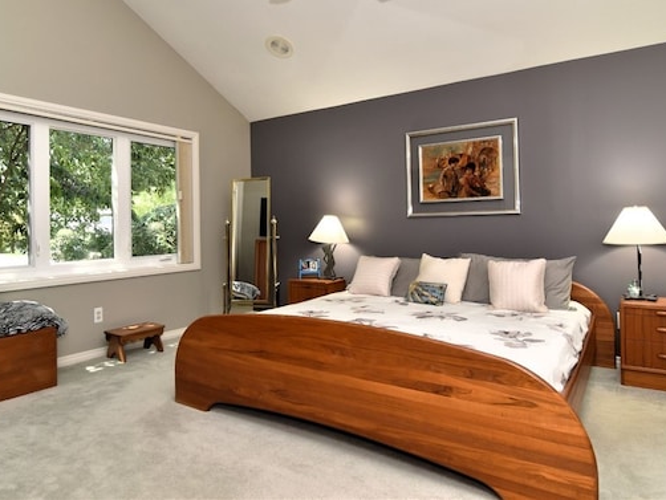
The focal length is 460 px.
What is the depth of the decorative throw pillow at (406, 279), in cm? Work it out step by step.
Endpoints: (411, 257), (399, 297)
Physical size ≈ 34.4 cm
Size in pixels = sqrt((411 - 399)^2 + (297 - 257)^2) = 42 px
Distance = focal length * physical size / size in pixels = 460 * 34.4 / 42 = 376.8 cm
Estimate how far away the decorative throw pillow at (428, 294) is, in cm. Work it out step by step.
Endpoints: (407, 290), (445, 295)
Physical size ≈ 27.3 cm
Size in pixels = sqrt((445 - 407)^2 + (295 - 290)^2) = 38 px
Distance = focal length * physical size / size in pixels = 460 * 27.3 / 38 = 330.5 cm
